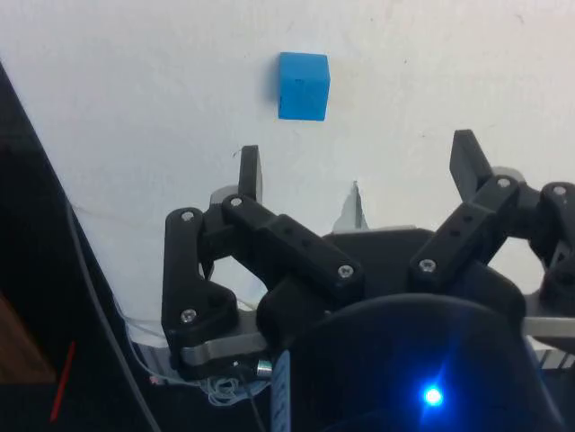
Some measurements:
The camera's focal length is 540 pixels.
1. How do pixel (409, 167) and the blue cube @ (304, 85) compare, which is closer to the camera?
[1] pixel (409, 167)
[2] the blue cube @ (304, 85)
[2] the blue cube @ (304, 85)
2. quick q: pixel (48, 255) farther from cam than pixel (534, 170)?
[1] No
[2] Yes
[2] Yes
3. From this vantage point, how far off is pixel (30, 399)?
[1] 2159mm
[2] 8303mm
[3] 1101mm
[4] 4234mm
[3] 1101mm
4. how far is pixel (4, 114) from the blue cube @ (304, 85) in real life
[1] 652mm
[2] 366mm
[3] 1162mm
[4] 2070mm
[3] 1162mm
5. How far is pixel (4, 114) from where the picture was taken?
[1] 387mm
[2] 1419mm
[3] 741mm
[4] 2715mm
[2] 1419mm
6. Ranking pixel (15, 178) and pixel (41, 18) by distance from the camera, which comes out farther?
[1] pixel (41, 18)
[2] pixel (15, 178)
[2] pixel (15, 178)
